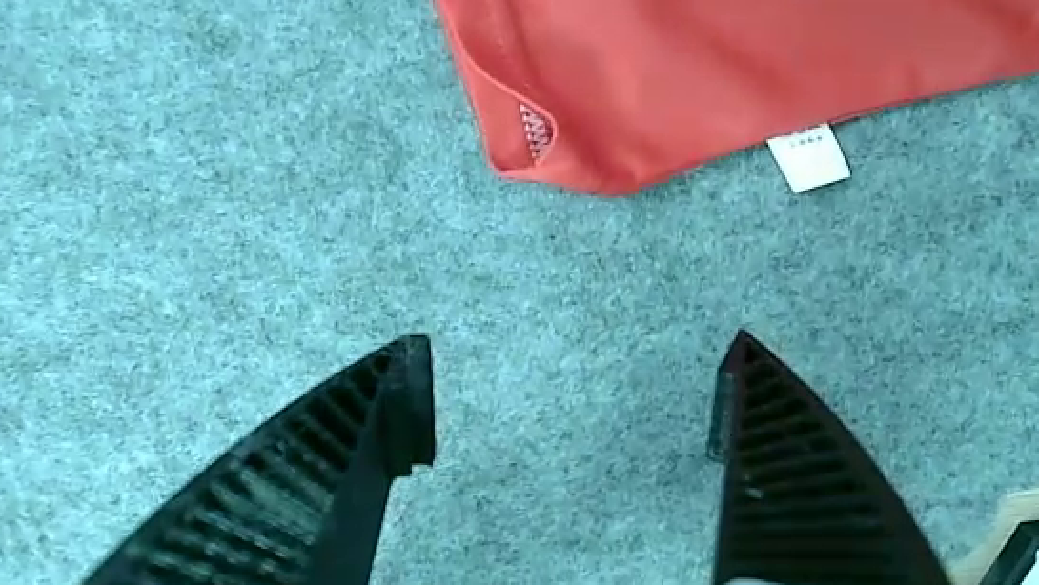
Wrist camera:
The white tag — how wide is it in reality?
1.6cm
